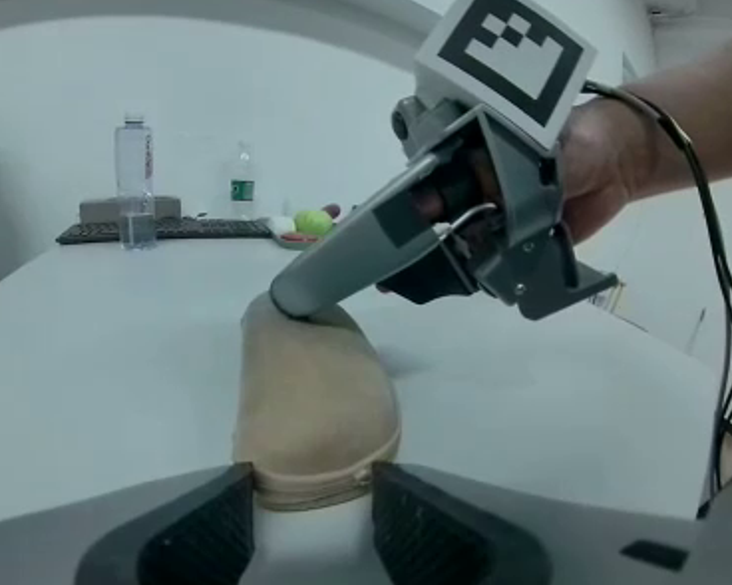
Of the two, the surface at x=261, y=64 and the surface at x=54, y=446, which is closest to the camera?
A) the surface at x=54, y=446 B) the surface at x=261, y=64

A

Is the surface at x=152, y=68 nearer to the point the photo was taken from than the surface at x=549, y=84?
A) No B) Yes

A

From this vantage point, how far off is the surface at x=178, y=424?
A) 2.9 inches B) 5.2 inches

B

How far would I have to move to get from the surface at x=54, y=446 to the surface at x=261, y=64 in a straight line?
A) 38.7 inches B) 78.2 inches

A

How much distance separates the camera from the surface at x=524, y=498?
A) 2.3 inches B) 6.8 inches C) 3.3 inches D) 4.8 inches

D

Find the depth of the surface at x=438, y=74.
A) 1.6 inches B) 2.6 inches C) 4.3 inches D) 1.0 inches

C

